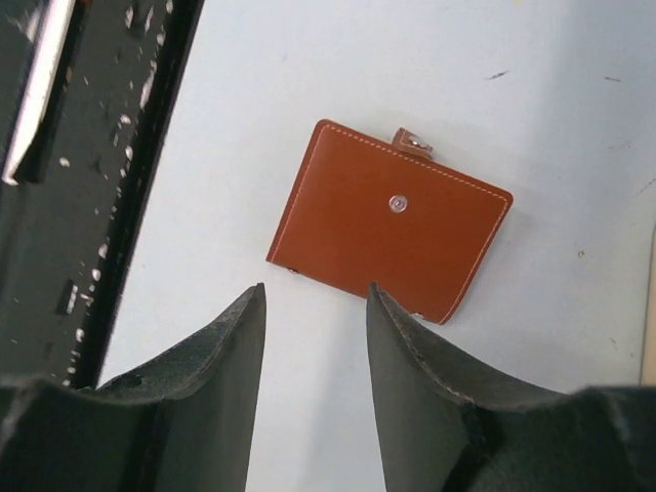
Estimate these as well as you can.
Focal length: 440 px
Operator: please estimate depth for the surface at column 470, row 137
I need it in centimeters.
Robot: 25.4 centimetres.
Operator: How far is the surface at column 25, row 54 from where the picture was taken? I need it in centimeters.
Robot: 22.1 centimetres.
Operator: Compute the depth of the surface at column 502, row 71 in camera coordinates. I need it in centimeters.
Robot: 25.4 centimetres.
Operator: Does the surface at column 178, row 117 fall at a range of less than 10 centimetres from the camera?
Robot: No.
Operator: I'd like the distance from the camera to the surface at column 248, row 83. I need it in centimeters.
Robot: 23.9 centimetres.
Operator: the surface at column 483, row 127 further than 52 centimetres from cam
Robot: No.
Operator: Is it more than 65 centimetres from the camera to the surface at column 584, row 276?
Robot: No.
Operator: What distance is there between the surface at column 470, row 137 and the surface at column 483, row 127? I need it in centimeters.
Robot: 0.9 centimetres.
